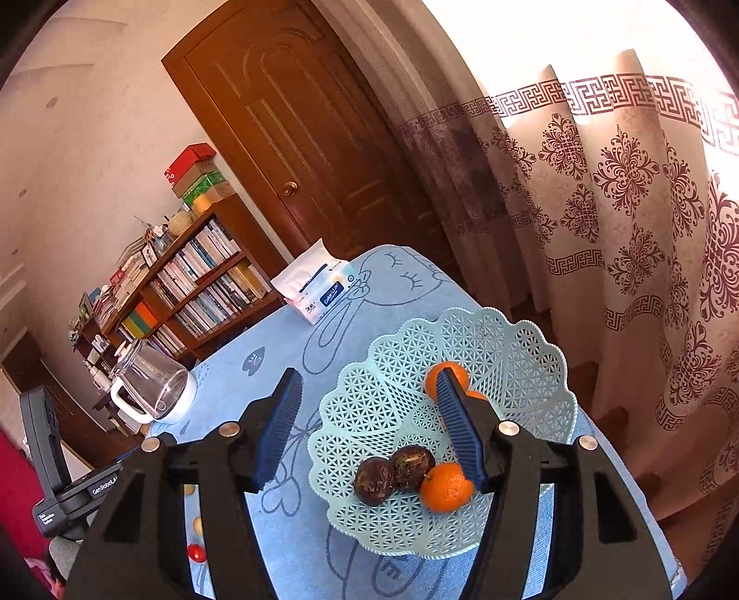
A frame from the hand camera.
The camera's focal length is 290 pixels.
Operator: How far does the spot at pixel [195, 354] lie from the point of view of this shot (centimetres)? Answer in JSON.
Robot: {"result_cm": 159.9}
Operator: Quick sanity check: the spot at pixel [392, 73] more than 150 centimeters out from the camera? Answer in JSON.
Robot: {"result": false}
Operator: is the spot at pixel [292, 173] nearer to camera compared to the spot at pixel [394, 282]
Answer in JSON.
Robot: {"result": false}
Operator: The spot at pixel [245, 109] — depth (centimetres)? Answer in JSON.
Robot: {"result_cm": 105.2}
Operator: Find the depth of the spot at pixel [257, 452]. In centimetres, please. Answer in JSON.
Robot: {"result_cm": 7.0}
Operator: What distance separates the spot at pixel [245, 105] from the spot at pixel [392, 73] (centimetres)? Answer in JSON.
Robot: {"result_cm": 79.9}
